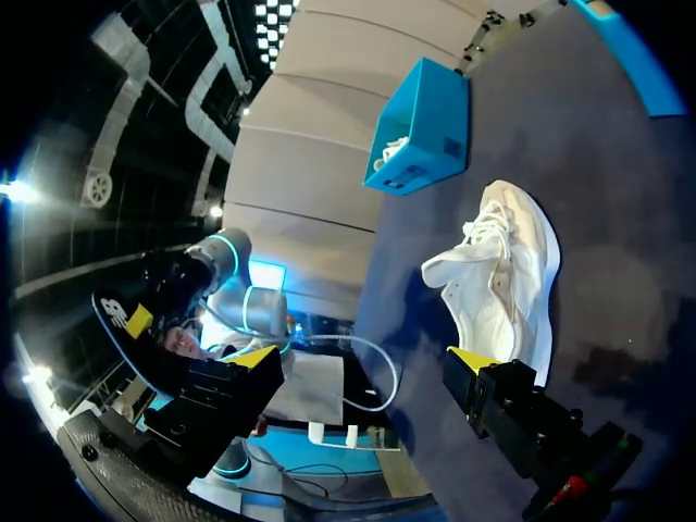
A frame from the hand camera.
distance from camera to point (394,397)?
0.53m.
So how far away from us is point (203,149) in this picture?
4.35m.
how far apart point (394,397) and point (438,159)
0.58m.
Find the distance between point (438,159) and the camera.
0.42m.
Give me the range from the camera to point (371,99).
1.80m.
